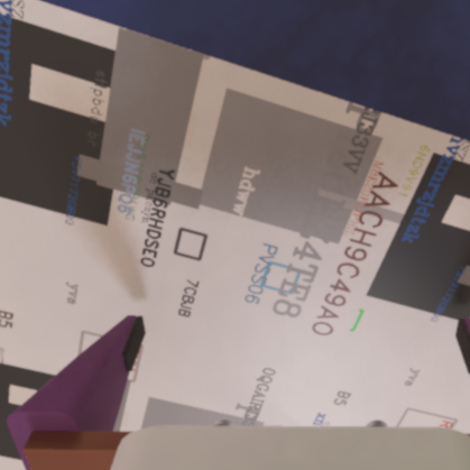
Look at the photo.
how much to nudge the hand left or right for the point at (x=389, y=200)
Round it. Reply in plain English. For the fingers to line up with the point at (x=389, y=200), the hand should shift 0.03 meters right.
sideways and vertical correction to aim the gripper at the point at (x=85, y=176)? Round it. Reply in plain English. To face the point at (x=85, y=176) head-on, the hand should translate 0.06 meters left and 0.05 meters up.
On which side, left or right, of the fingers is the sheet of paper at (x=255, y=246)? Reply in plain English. To line up with the sheet of paper, the gripper must shift left.
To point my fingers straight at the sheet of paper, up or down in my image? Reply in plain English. Seen from the hand camera, aiming at the sheet of paper calls for a shift up.
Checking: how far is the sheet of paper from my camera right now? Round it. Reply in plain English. The sheet of paper has a depth from the camera of 0.17 meters.
